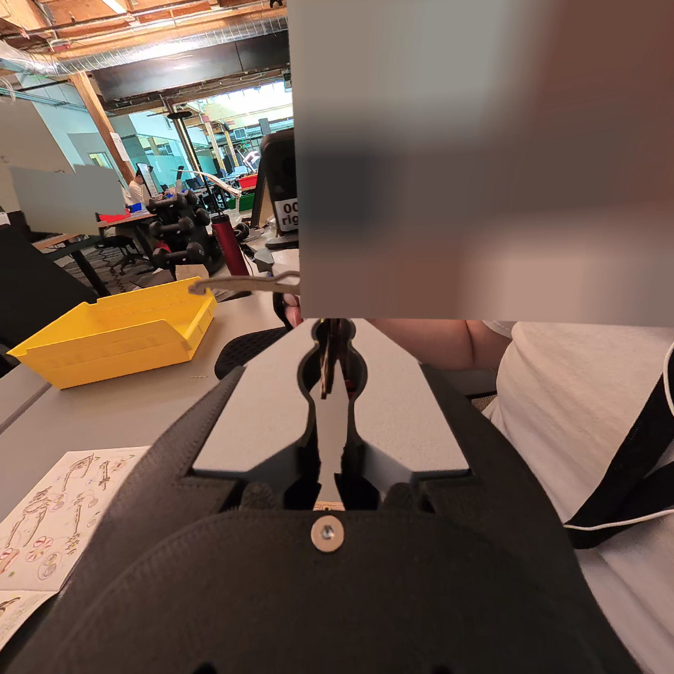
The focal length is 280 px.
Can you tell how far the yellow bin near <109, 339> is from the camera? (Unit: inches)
approx. 19.4 inches

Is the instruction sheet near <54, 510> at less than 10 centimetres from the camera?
no

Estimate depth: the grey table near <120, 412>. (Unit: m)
approx. 0.461 metres

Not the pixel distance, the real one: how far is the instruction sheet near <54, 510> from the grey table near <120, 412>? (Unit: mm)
approx. 156 millimetres

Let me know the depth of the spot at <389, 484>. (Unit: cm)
approx. 6.8 centimetres

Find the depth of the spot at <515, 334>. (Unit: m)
approx. 0.284 metres

